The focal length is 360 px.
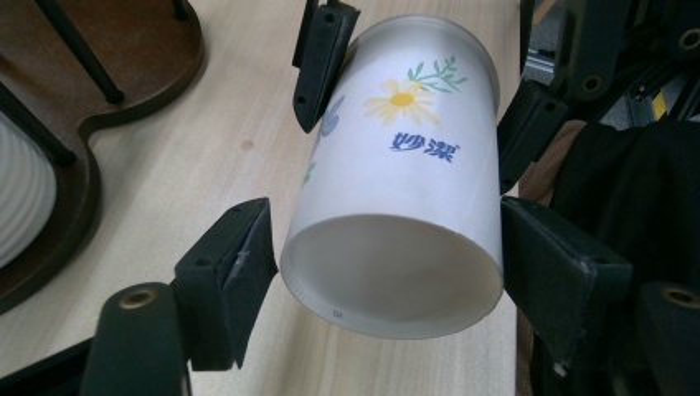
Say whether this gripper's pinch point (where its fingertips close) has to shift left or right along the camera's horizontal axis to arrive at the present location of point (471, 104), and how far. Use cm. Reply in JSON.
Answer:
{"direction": "right", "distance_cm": 2.3}

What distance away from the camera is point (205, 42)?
0.211 metres

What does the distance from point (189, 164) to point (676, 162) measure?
1.013 feet

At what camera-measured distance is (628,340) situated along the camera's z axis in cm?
6.3

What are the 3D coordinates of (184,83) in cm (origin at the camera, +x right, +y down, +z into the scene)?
(-8.8, -6.1, 18.9)

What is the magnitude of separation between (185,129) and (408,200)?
15.1 cm

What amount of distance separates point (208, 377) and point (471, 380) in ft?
0.362

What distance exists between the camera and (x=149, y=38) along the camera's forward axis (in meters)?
0.192

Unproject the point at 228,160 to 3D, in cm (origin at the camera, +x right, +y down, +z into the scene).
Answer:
(-6.1, -1.9, 18.1)

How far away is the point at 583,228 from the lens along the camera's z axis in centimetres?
25.2

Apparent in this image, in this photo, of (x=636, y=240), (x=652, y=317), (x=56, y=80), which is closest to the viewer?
(x=652, y=317)

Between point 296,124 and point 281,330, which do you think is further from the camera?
point 296,124

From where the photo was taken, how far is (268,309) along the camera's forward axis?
0.154 meters

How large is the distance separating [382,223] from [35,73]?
0.646 feet

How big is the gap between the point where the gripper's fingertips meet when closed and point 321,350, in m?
0.072

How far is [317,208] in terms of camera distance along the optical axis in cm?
8.0

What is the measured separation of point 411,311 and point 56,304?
0.143 m

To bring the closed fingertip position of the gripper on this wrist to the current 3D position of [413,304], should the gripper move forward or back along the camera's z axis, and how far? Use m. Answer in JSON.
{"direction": "back", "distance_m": 0.022}

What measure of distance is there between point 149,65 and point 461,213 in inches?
7.19

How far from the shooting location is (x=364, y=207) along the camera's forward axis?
0.074m

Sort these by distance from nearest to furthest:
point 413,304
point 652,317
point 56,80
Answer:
point 652,317
point 413,304
point 56,80

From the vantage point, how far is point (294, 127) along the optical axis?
0.196 m

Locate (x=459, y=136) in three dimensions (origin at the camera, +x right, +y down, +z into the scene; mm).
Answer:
(27, -15, 89)

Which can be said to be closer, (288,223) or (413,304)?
(413,304)

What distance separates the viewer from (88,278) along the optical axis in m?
0.148

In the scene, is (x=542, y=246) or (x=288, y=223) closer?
(x=542, y=246)

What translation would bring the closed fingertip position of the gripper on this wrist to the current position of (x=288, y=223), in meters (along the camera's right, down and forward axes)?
(-0.040, 0.005, 0.059)
